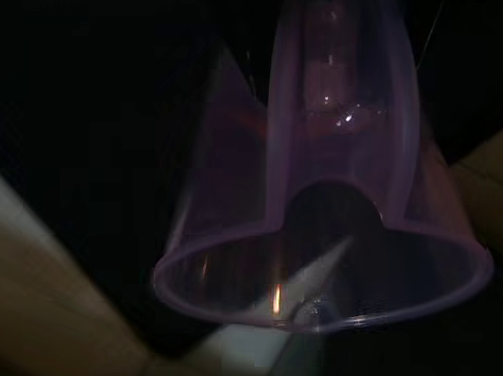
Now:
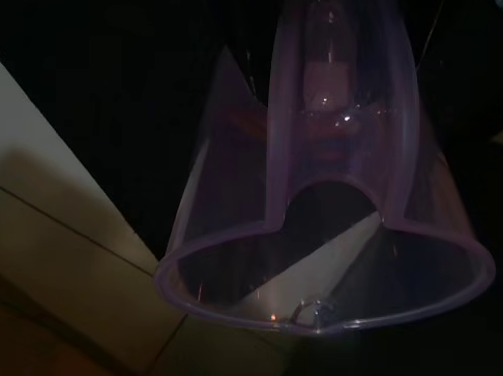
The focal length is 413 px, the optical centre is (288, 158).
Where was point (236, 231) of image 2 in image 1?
on the gripper
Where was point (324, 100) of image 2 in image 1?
moved
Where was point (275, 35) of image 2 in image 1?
on the gripper
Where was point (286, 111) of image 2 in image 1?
on the gripper
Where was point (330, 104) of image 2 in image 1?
moved
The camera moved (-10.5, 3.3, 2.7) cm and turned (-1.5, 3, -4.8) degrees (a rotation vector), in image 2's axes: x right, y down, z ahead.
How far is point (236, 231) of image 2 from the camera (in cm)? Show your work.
Match in image 1: it moves with the camera, so can't triangulate
Estimated depth: about 8.1 cm
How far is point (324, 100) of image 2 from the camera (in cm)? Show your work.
Match in image 1: it moved, so can't triangulate
Estimated depth: about 7.7 cm
